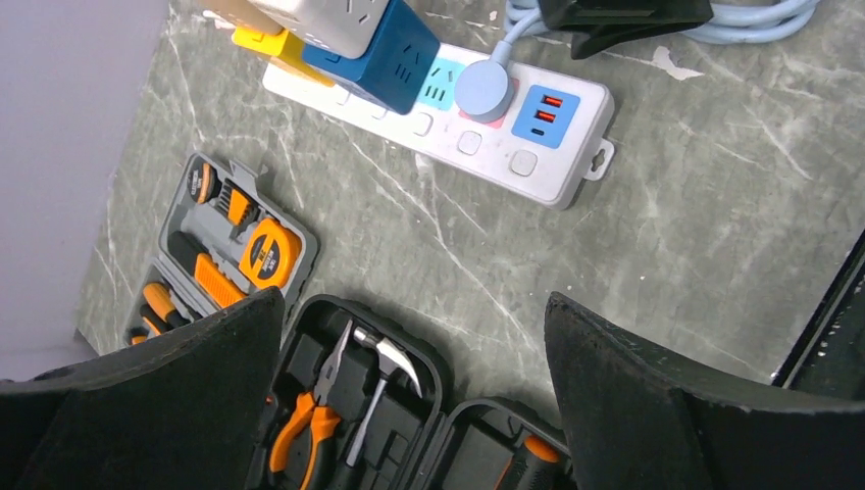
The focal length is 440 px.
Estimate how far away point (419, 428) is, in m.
0.305
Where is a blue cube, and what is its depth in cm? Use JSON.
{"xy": [383, 77], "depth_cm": 28.6}
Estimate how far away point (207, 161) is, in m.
0.446
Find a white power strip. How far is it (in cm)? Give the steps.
Pixel: (536, 168)
Opposite edges: (422, 153), (466, 49)
Apparent size = sqrt((466 - 422)^2 + (153 - 49)^2) = 113 px
Real size: about 7.7 cm
Distance = focal length * real size / apparent size = 440 * 7.7 / 113 = 30.0 cm
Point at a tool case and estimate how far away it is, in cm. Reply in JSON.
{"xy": [440, 446], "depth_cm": 29.5}
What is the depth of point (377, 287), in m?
0.364
